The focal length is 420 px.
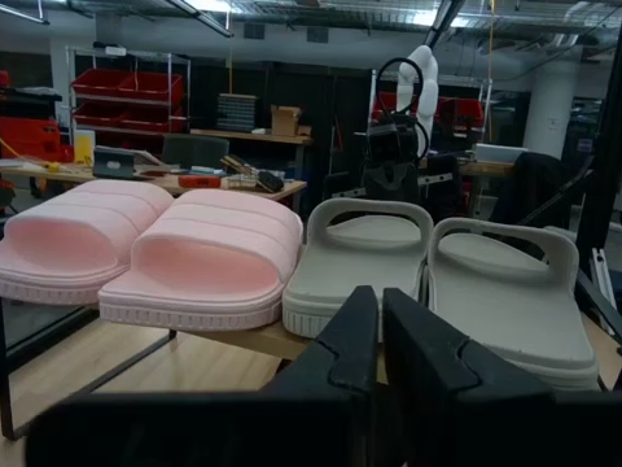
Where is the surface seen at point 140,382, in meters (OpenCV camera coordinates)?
(-0.173, 0.151, 0.437)

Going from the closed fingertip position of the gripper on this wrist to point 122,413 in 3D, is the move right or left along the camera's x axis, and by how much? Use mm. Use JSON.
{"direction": "left", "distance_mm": 34}

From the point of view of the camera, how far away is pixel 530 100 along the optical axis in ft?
13.577

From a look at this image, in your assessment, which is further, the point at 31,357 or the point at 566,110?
the point at 566,110

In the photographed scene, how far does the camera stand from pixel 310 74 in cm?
460.0

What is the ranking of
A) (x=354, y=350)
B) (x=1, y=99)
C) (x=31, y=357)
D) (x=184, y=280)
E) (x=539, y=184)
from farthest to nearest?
(x=1, y=99)
(x=539, y=184)
(x=31, y=357)
(x=184, y=280)
(x=354, y=350)

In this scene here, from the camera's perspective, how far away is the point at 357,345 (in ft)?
0.235

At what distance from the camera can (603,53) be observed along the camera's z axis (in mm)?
4034

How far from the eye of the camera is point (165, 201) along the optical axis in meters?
0.315

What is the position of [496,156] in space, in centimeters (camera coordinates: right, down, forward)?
(110.2, -45.7, 241.3)

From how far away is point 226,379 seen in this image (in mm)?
449

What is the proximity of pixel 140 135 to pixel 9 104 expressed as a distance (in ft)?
5.958

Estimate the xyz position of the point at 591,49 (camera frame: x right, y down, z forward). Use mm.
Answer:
(2840, -1860, 4038)

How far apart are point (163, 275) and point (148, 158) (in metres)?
2.375

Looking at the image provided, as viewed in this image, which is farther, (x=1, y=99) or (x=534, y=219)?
(x=1, y=99)

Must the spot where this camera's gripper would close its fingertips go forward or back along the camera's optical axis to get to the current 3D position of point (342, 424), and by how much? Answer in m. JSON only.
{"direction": "back", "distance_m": 0.073}

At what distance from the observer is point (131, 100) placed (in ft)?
14.946

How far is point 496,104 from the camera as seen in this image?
421.0 cm

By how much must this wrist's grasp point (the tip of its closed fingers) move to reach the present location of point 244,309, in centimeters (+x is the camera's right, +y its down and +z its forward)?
(-5.3, 2.0, 11.6)

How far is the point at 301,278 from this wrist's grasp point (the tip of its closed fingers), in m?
0.146

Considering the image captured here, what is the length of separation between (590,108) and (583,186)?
417.2 cm

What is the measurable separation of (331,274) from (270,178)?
211.4 cm

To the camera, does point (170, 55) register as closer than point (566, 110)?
No

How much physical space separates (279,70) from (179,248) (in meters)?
4.732

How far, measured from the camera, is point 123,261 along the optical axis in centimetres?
27.4

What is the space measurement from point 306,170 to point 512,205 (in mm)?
2802

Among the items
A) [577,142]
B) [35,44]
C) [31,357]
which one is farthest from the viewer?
[35,44]
